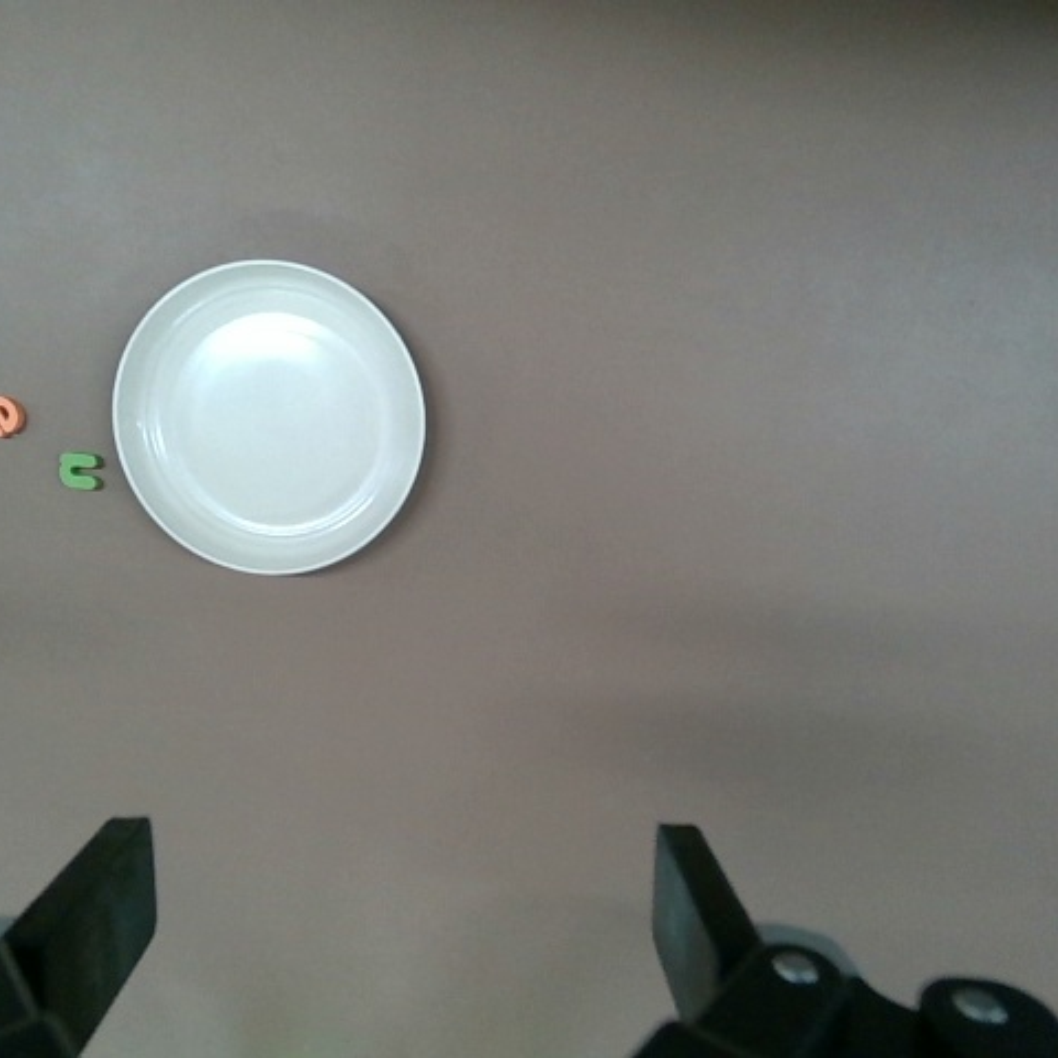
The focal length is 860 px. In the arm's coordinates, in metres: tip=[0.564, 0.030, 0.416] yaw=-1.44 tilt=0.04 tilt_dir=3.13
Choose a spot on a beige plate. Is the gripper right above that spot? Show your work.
Beige plate: at (272, 415)
Going straight down, the gripper lands at: (449, 527)
Error right in the picture ≈ -0.116 m
Error up in the picture ≈ 0.077 m
Picture right, in the arm's axes = (cos(yaw), sin(yaw)) = (cos(-1.44), sin(-1.44)) = (0.130, -0.991)
Picture up, in the arm's axes = (-sin(yaw), cos(yaw)) = (0.991, 0.130)
Move = error right × picture right + error up × picture up = -0.116 × (0.130, -0.991) + 0.077 × (0.991, 0.130) = (0.061, 0.125) m
Goal = tip + move = (0.564, 0.030) + (0.061, 0.125) = (0.625, 0.155) m
Distance to move = √(0.061² + 0.125²) = 0.139 m
Lined up (within 0.02 m)? 0.139 ≥ 0.02, so no
